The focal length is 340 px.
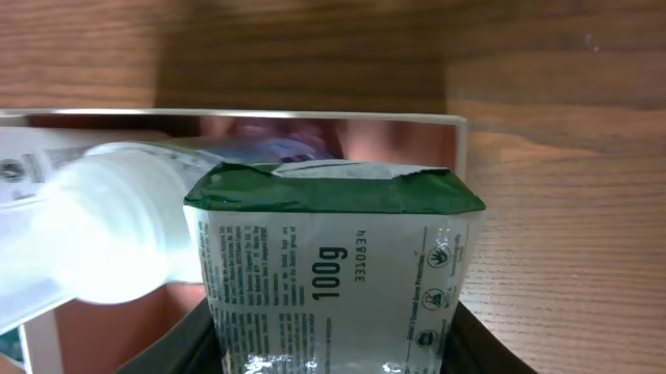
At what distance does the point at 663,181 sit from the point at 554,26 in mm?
89

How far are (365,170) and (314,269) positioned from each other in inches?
0.89

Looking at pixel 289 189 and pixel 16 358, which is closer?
pixel 289 189

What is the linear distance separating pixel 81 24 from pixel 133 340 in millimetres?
214

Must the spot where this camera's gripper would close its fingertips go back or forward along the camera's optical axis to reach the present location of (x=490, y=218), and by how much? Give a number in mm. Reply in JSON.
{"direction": "forward", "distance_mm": 87}

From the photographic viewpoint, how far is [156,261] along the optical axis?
0.099 m

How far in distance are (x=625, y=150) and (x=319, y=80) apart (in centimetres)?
15.6

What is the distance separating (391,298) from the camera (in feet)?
0.213

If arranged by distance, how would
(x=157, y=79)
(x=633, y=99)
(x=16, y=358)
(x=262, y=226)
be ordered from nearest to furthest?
1. (x=262, y=226)
2. (x=633, y=99)
3. (x=157, y=79)
4. (x=16, y=358)

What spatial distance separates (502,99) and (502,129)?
0.050 ft

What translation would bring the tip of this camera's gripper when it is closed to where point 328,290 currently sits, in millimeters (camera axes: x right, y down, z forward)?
(0, -15, -30)

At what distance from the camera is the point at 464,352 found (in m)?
0.063

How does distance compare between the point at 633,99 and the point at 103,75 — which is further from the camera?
the point at 103,75

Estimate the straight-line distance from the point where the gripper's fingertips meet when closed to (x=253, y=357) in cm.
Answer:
2.8

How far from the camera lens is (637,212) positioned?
163 mm

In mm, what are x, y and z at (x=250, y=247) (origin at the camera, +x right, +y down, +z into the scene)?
(-15, 11, 62)

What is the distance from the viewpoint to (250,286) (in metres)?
0.065

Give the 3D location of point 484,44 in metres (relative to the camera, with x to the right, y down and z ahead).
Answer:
(0.077, -0.070, 0.167)

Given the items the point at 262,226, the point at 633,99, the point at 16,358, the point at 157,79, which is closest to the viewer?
the point at 262,226

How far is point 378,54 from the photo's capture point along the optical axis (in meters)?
0.181

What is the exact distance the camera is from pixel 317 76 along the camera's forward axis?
0.192 meters

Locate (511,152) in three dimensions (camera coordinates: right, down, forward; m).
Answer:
(0.093, -0.017, 0.173)

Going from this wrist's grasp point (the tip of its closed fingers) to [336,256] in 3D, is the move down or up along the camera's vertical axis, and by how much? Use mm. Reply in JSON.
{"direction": "up", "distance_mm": 22}

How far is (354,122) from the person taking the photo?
7.46 inches

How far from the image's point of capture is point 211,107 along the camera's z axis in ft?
0.699

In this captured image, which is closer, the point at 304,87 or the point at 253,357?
the point at 253,357
